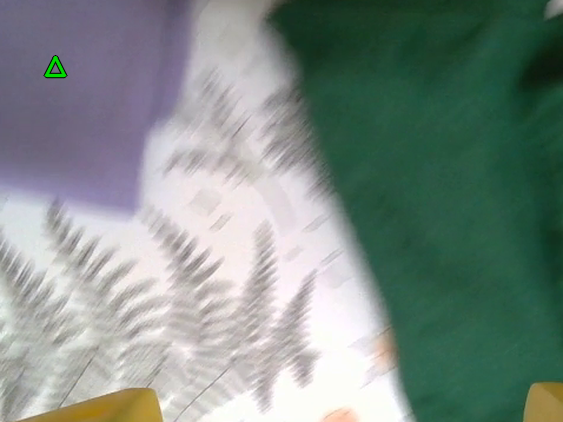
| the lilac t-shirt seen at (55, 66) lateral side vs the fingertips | left |
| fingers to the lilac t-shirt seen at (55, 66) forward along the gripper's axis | 8.0 centimeters |
